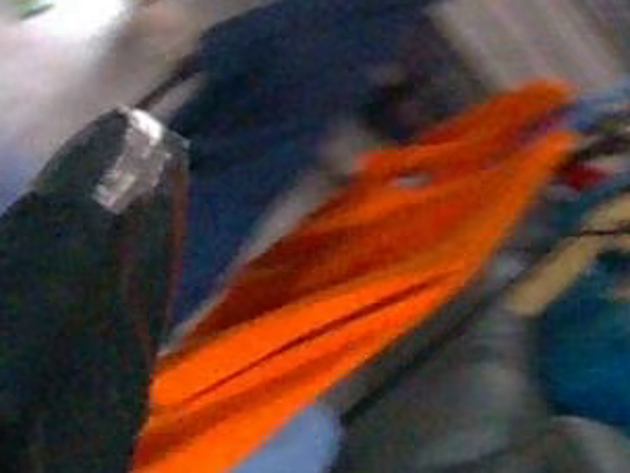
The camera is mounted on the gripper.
### Check which of point (512, 175) and point (63, 303) is farther from the camera.
point (512, 175)

### Between point (197, 405) and point (86, 220), which is further from where the shot was taken?
point (197, 405)

### Could you estimate how far point (454, 133) is from the camera in mm?
723 mm

